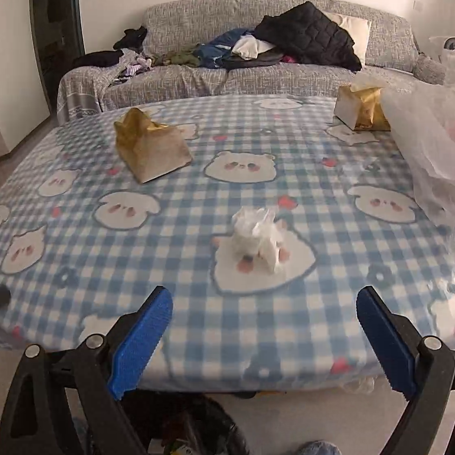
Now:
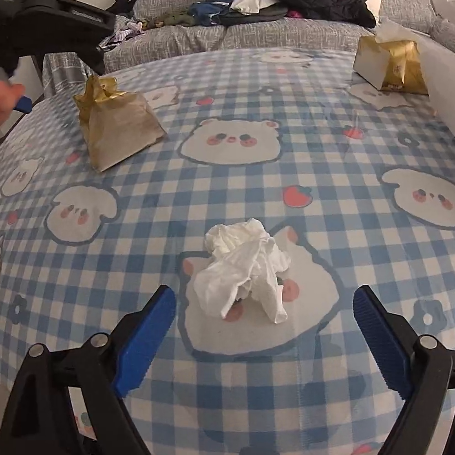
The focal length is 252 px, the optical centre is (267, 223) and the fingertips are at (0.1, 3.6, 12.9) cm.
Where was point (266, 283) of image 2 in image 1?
[270, 244]
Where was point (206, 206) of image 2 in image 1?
[227, 207]
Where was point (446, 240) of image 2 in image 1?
[394, 230]
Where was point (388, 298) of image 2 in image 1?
[349, 262]
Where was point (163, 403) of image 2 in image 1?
[195, 328]
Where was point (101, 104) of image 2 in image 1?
[149, 132]
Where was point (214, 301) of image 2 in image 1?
[235, 260]
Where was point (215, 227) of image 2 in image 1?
[237, 212]
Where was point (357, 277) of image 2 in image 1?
[328, 249]
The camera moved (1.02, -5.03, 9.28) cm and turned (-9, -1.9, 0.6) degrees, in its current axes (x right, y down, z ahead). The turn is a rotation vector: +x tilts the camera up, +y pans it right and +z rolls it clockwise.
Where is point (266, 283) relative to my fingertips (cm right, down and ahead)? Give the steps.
Match in image 1: (270, 244)
Lens distortion: small
Corrected for the turn = (270, 244) rotated by (9, 1.9, -0.6) degrees = (278, 204)
Disparity in y = 204 - 283 = -79 px
Pixels from centre = 204 - 223 = -19 px
Depth = (focal length * move down - pixels from centre * move ahead) / disparity = (252 * (-5.03) - (-19) * 9.28) / (-79) = (-1267.56 - (-176.32)) / (-79) = -1091.24 / (-79) = 13.8 cm
Right of the camera = (x - centre x) * depth / focal length = (266 - 267) * 13.8 / 252 = -0.1 cm
Down from the camera = (y - centre y) * depth / focal length = (283 - 223) * 13.8 / 252 = 3.3 cm
From the fingertips = (right, down, depth) - fingertips = (-0.1, 3.3, 13.8) - (0.1, 3.6, 12.9) = (-0.2, -0.3, 0.9) cm
Between the fingers? maybe
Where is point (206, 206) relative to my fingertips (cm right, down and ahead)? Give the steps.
Match in image 1: (227, 207)
Lens distortion: small
Corrected for the turn = (227, 207) rotated by (9, 1.9, -0.6) degrees = (234, 167)
Disparity in y = 167 - 206 = -39 px
Pixels from centre = 167 - 223 = -56 px
Depth = (focal length * move down - pixels from centre * move ahead) / disparity = (252 * (-5.03) - (-56) * 9.28) / (-39) = (-1267.56 - (-519.68)) / (-39) = -747.88 / (-39) = 19.2 cm
Right of the camera = (x - centre x) * depth / focal length = (206 - 267) * 19.2 / 252 = -4.6 cm
Down from the camera = (y - centre y) * depth / focal length = (206 - 223) * 19.2 / 252 = -1.3 cm
From the fingertips = (right, down, depth) - fingertips = (-4.6, -1.3, 19.2) - (0.1, 3.6, 12.9) = (-4.7, -4.9, 6.3) cm
Between the fingers? no
